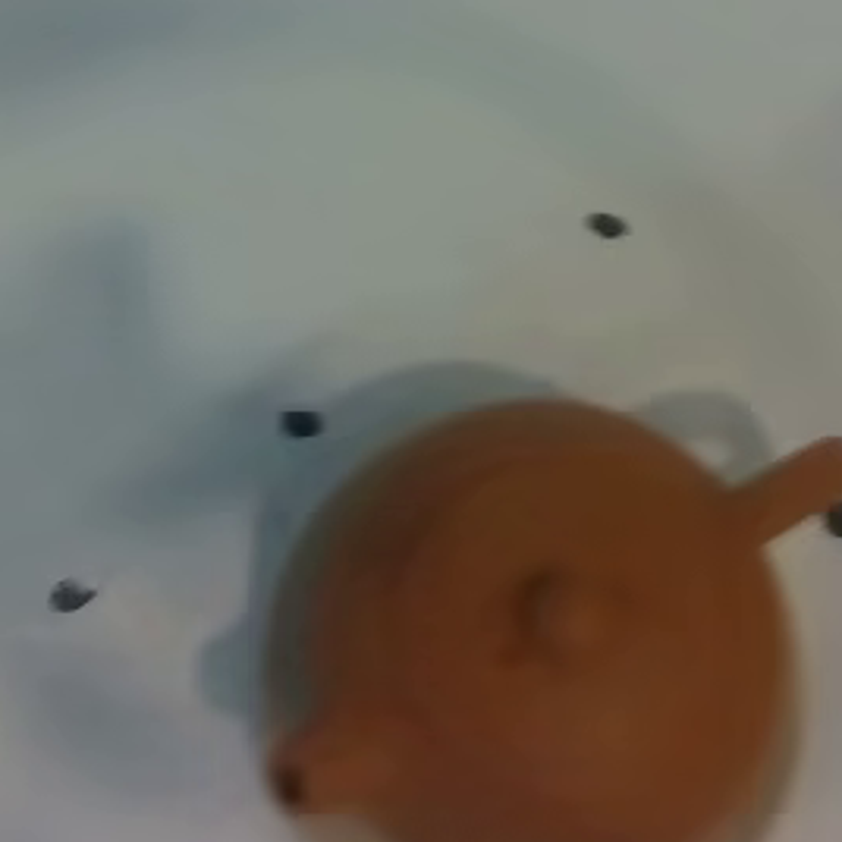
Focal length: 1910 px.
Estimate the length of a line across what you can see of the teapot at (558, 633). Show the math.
Real span ≈ 9.1 cm
Endpoints: (319, 562), (789, 703)
Span in pixels = √((789 - 319)² + (703 - 562)²) = 491 px
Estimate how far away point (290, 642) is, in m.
0.385
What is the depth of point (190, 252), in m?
0.415
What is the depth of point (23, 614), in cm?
38.8
